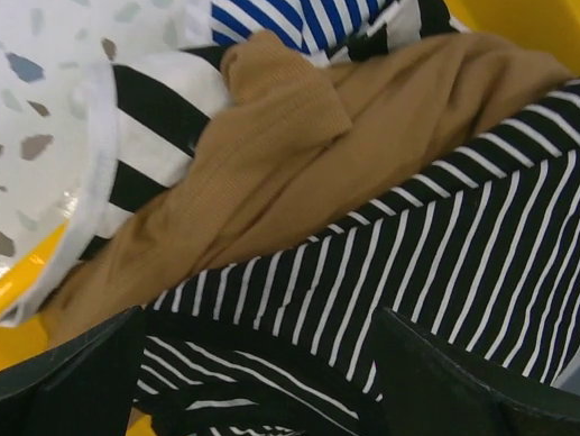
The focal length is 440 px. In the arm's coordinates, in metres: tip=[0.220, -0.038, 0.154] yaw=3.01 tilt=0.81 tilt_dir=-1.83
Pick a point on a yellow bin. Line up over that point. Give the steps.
Yellow bin: pixel (552, 20)
Going straight down, the gripper lands at: (243, 297)
Gap right in the image: about 0.179 m
Gap up in the image: about 0.150 m
Image right, in the arm's axes = (cos(yaw), sin(yaw)) = (cos(3.01), sin(3.01)) = (-0.991, 0.131)
Image up, in the arm's axes = (-sin(yaw), cos(yaw)) = (-0.131, -0.991)
Move = gap right * image right + gap up * image up = 0.179 * (-0.991, 0.131) + 0.150 * (-0.131, -0.991) = (-0.197, -0.125) m
New position = tip + move = (0.220, -0.038) + (-0.197, -0.125) = (0.023, -0.163) m
Length of the move = sqrt((-0.197)^2 + (-0.125)^2) = 0.233 m
Lined up to begin with (within 0.02 m)? 0.233 >= 0.02, so no
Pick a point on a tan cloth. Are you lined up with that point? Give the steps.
Tan cloth: pixel (313, 142)
Going straight down, the gripper lands at: (243, 297)
Gap right in the image: about 0.030 m
Gap up in the image: about 0.069 m
Image right, in the arm's axes = (cos(yaw), sin(yaw)) = (cos(3.01), sin(3.01)) = (-0.991, 0.131)
Image up, in the arm's axes = (-sin(yaw), cos(yaw)) = (-0.131, -0.991)
Move = gap right * image right + gap up * image up = 0.030 * (-0.991, 0.131) + 0.069 * (-0.131, -0.991) = (-0.039, -0.064) m
New position = tip + move = (0.220, -0.038) + (-0.039, -0.064) = (0.181, -0.102) m
Length of the move = sqrt((-0.039)^2 + (-0.064)^2) = 0.075 m
Lined up (within 0.02 m)? 0.075 >= 0.02, so no
